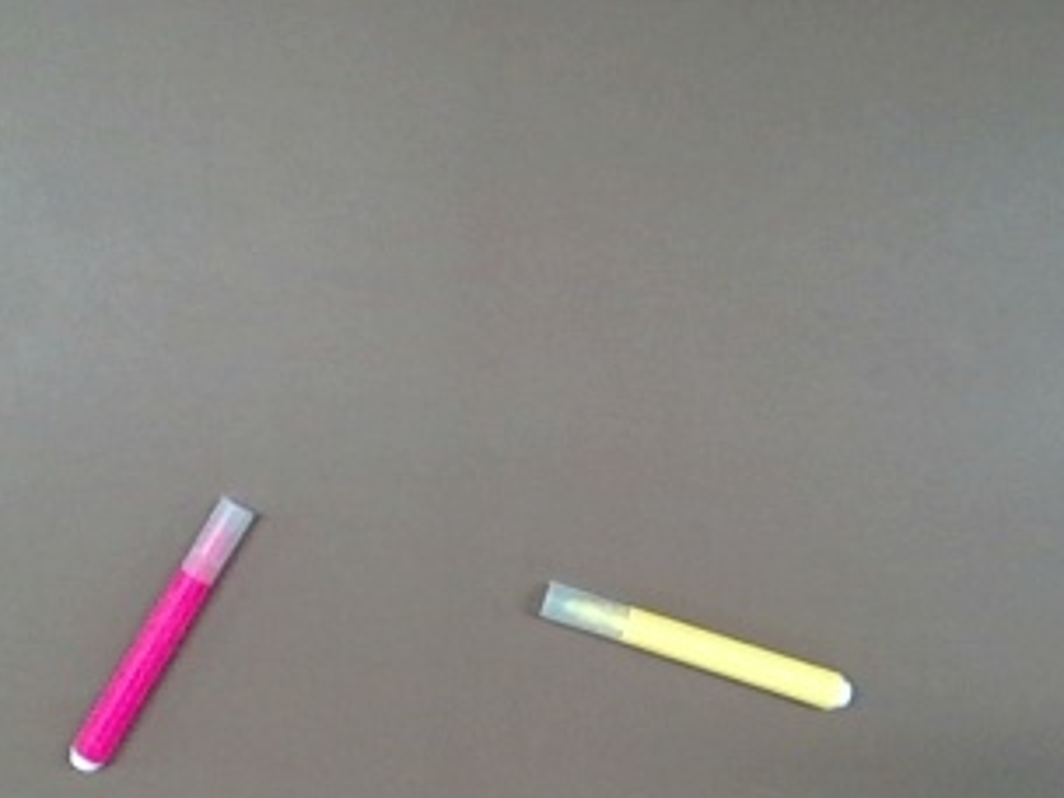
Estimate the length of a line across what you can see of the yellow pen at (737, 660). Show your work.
Actual span ≈ 13.6 cm
Endpoints: (542, 597), (852, 698)
Apparent span = √((852 - 542)² + (698 - 597)²) = 326 px
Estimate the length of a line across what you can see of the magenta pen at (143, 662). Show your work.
Actual span ≈ 13.2 cm
Endpoints: (80, 771), (236, 505)
Apparent span = √((236 - 80)² + (771 - 505)²) = 308 px
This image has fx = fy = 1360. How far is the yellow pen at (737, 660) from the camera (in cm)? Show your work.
Depth = focal length × actual span / apparent span = 1360 × 13.6 / 326 = 56.7 cm
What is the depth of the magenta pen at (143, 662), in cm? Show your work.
Depth = focal length × actual span / apparent span = 1360 × 13.2 / 308 = 58.3 cm
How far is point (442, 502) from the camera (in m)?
0.574
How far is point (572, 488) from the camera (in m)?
0.571
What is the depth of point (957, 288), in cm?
55.7
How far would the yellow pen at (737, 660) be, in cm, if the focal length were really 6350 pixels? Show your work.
Depth = focal length × actual span / apparent span = 6350 × 13.6 / 326 = 264.9 cm
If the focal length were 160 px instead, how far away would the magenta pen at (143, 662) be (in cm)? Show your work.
Depth = focal length × actual span / apparent span = 160 × 13.2 / 308 = 6.9 cm
